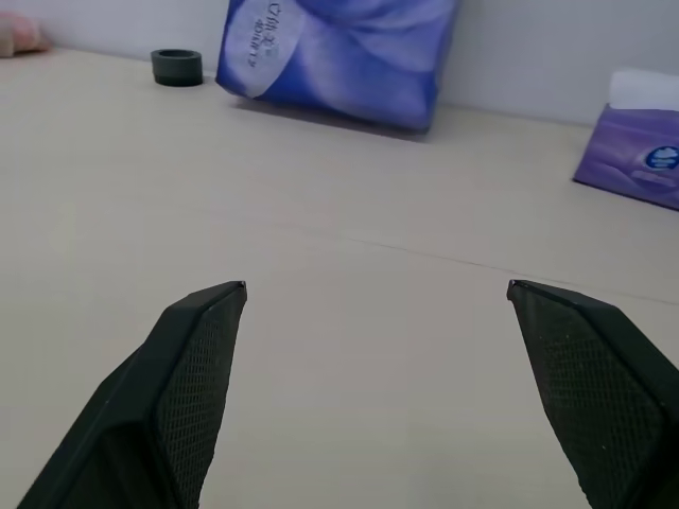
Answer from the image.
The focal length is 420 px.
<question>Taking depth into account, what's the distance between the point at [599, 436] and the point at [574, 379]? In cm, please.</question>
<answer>Approximately 1.0 centimeters.</answer>
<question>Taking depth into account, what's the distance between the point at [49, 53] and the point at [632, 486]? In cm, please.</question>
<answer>Approximately 79.8 centimeters.</answer>
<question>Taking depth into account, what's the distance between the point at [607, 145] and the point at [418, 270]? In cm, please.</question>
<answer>Approximately 26.0 centimeters.</answer>
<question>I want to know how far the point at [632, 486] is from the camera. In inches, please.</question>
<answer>Its depth is about 2.4 inches.</answer>
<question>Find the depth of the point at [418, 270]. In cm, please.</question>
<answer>About 23.1 centimeters.</answer>
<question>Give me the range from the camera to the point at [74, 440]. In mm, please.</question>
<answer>That's 56 millimeters.</answer>
